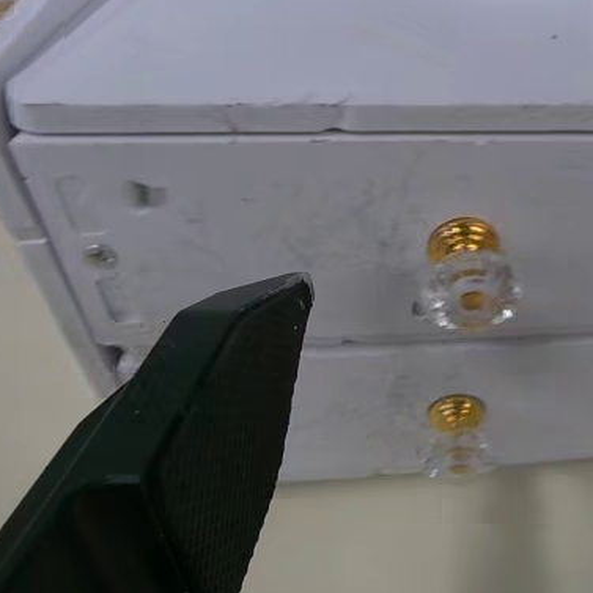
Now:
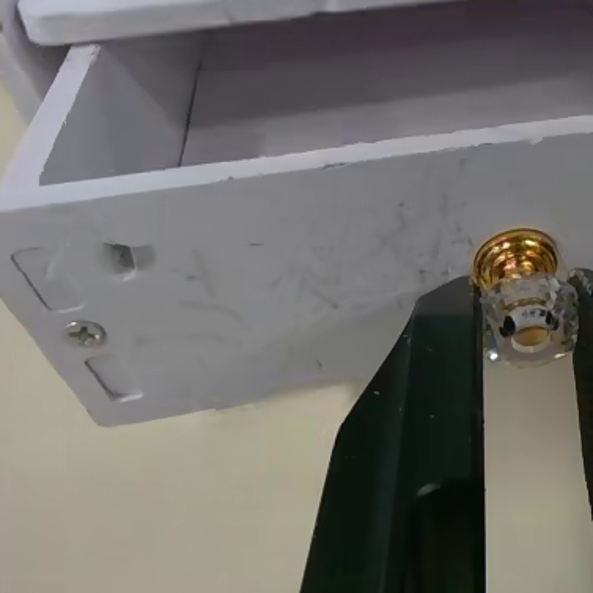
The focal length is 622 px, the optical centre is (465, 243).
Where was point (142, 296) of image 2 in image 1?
moved
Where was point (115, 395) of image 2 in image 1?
moved
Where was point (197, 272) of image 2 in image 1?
moved
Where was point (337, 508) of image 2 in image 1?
on the gripper
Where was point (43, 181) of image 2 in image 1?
moved
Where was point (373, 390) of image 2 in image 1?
on the gripper
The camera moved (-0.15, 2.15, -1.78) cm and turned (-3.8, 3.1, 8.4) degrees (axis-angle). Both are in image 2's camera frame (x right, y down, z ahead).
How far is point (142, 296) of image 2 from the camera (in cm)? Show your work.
Same point in image 1: it moved, so can't triangulate
Estimated depth ≈ 9.3 cm
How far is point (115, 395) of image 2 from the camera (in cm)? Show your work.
Same point in image 1: it moved, so can't triangulate
Estimated depth ≈ 10.8 cm
